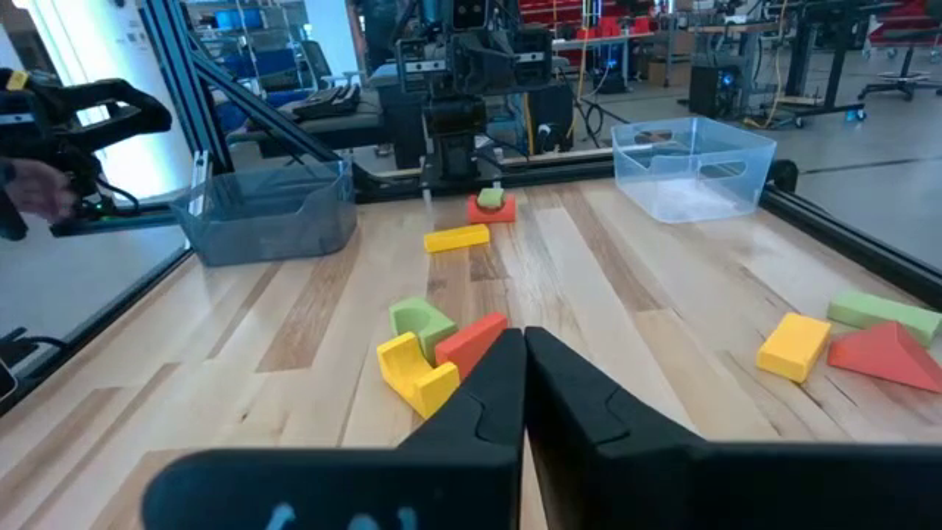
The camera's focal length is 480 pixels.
Which side of the red block seen at (877, 352) do I put my fingers on to slide it farther from the gripper, left or right, in the camera view?
A: left B: right
A
With only rightward moves allowed in the camera's view, which of the red block seen at (877, 352) or the yellow arch block seen at (423, 383) should be moved to close the gap between them?
A: the red block B: the yellow arch block
B
Which way should a wrist camera swing, left or right, to re-center its view from the yellow rectangular block seen at (792, 346) to the yellow arch block seen at (423, 383)?
A: left B: right
A
